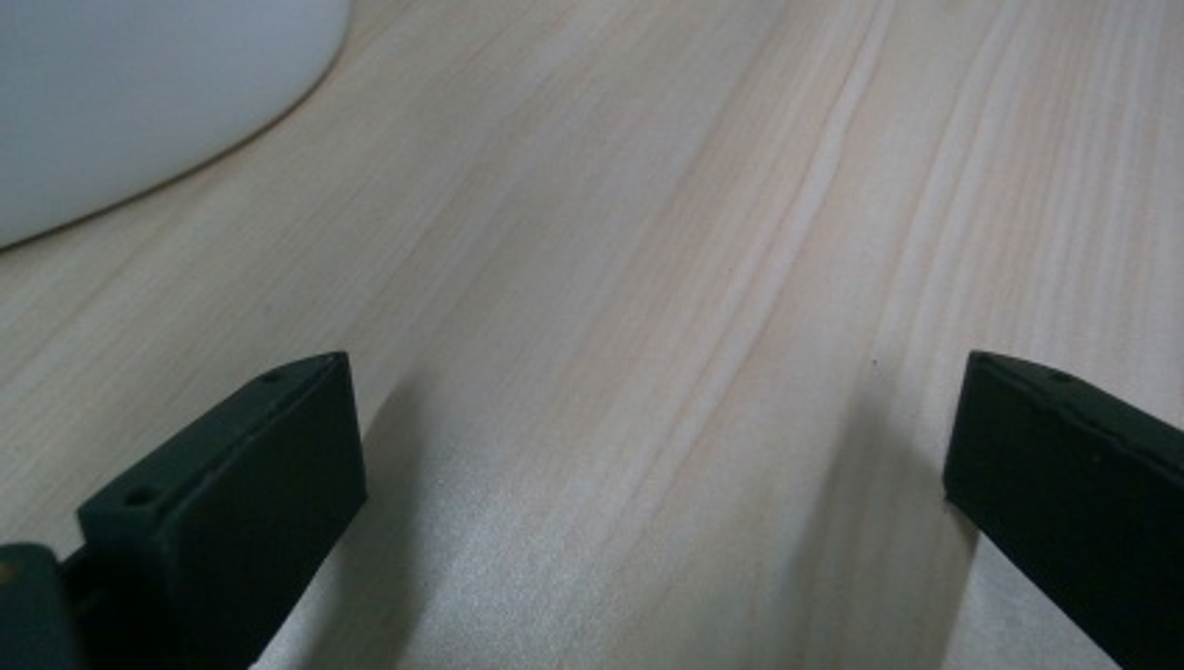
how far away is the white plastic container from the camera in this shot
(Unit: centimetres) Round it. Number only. 12
